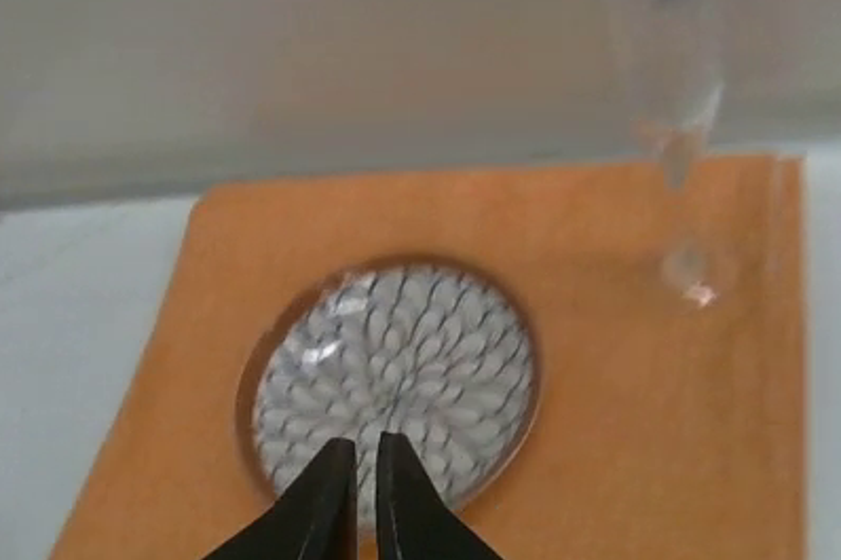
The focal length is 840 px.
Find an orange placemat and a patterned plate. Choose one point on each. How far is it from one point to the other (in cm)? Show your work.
Orange placemat: at (653, 478), depth ≈ 46.1 cm
Patterned plate: at (415, 349), depth ≈ 55.2 cm
Offset in the image plane ≈ 14.8 cm
Depth offset = 55.2 − 46.1 = 9.1 cm
Total distance = √(offset in the image plane² + depth offset²) = √(14.8² + 9.1²) = 17.4 cm
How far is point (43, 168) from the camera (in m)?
0.802
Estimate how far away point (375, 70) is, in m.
0.610
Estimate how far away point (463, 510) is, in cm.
48.3
